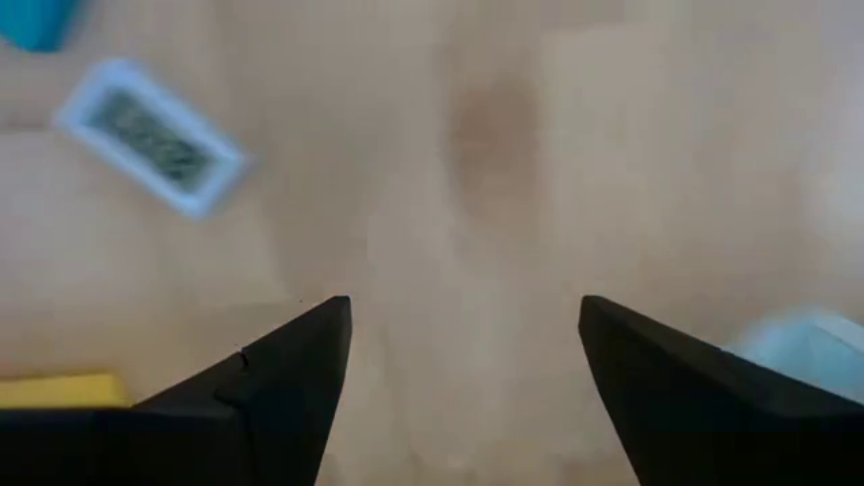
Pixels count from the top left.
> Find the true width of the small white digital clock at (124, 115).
4.0cm
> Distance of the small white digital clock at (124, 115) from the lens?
18.1cm
